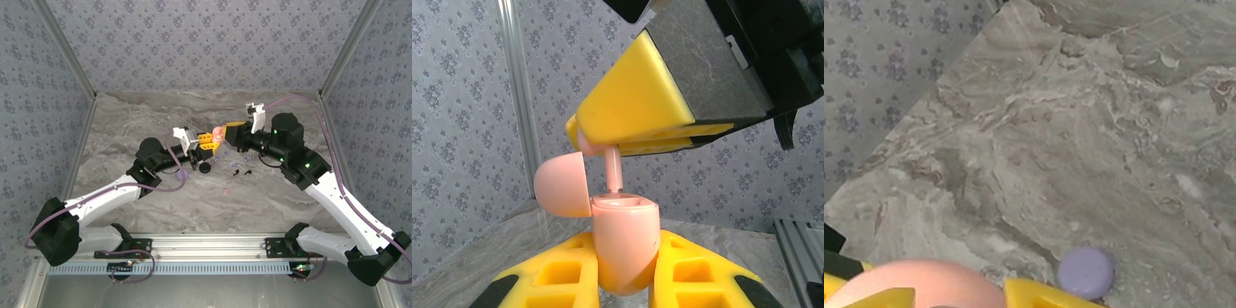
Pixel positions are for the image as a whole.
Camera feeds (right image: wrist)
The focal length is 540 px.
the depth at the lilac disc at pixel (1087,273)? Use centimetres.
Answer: About 49.5 centimetres
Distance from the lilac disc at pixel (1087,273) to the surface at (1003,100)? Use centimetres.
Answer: About 30.1 centimetres
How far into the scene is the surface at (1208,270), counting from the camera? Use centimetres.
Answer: About 47.6 centimetres
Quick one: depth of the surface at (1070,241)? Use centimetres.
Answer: About 54.4 centimetres
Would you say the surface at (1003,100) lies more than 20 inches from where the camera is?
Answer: Yes
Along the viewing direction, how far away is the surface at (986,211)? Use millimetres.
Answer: About 610 millimetres
